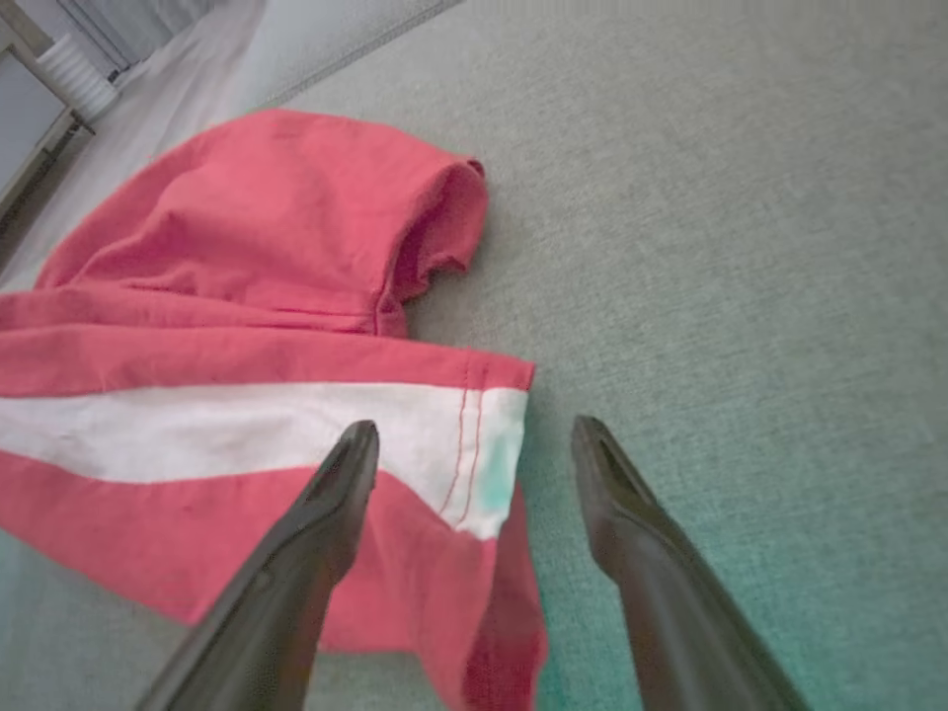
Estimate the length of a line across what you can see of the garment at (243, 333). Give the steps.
Physical size ≈ 20.6 cm
Edge pixels: (155, 608), (313, 115)
Size in the image = √((313 − 155)² + (608 − 115)²) = 518 px
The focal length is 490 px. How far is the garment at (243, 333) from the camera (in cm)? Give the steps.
Distance from the camera = focal length × physical size ÷ size in the image = 490 × 20.6 ÷ 518 = 19.5 cm
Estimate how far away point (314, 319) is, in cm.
17.2
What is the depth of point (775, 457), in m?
0.12
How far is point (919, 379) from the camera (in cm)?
11.3
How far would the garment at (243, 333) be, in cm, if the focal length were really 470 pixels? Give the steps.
Distance from the camera = focal length × physical size ÷ size in the image = 470 × 20.6 ÷ 518 = 18.7 cm
